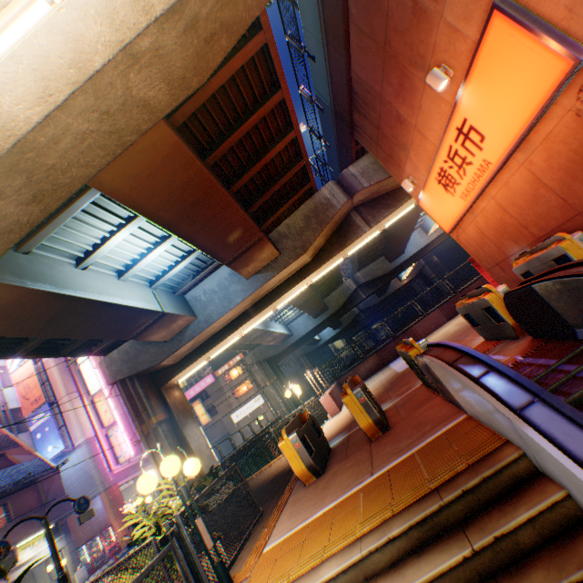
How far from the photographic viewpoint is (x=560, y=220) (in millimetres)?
6320

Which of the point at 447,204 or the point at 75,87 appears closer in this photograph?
the point at 75,87

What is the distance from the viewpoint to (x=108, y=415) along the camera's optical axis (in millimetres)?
27047

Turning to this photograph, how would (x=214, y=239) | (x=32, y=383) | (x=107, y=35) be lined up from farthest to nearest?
(x=32, y=383)
(x=214, y=239)
(x=107, y=35)

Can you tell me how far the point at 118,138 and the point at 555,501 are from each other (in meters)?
7.32

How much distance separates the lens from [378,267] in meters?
35.2

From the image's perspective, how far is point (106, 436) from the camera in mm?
26781

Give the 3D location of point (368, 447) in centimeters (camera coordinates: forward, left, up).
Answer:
(592, -156, -317)

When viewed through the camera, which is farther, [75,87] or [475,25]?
[475,25]

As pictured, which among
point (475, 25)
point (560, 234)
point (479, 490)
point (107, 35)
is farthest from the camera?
point (560, 234)

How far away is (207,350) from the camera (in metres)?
16.1

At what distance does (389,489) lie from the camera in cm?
382

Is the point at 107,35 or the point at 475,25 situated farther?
the point at 475,25

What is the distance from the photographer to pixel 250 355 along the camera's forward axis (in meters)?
36.9

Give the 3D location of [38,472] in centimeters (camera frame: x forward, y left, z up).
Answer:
(1898, 1646, -1178)

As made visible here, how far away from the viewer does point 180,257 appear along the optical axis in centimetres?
1291

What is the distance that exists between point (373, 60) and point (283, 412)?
46542mm

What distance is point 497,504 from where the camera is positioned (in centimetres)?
281

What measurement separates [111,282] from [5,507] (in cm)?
2020

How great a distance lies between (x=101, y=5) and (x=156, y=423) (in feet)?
53.5

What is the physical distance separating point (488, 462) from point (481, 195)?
23.9 feet

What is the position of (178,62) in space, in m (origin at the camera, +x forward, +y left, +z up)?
(4.63, 1.79, 3.64)

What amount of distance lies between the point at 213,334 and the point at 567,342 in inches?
578
